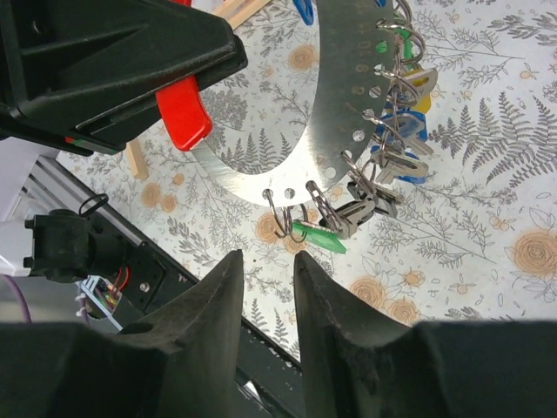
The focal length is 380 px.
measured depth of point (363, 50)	5.2 inches
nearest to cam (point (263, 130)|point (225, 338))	point (225, 338)
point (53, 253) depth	17.7 inches
